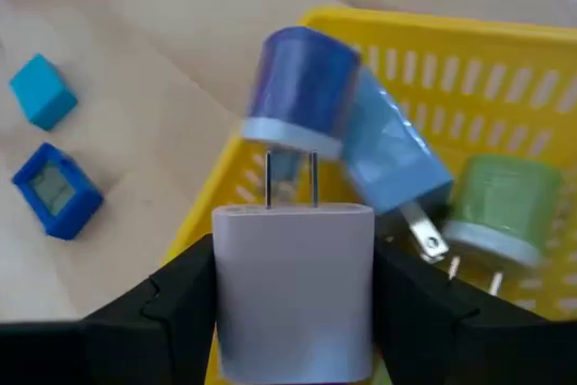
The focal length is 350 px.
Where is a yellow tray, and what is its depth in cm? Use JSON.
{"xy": [495, 83], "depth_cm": 11.8}
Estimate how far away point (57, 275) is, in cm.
20.4
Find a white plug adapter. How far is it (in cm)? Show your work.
Pixel: (294, 250)
Endpoints: (218, 295), (371, 292)
Apparent span = sqrt((371 - 218)^2 + (295 - 292)^2) = 153 px
True span: about 3.9 cm
Distance from the camera = focal length * true span / apparent span = 350 * 3.9 / 153 = 8.9 cm
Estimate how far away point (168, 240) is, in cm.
18.5
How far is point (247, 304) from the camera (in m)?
0.086
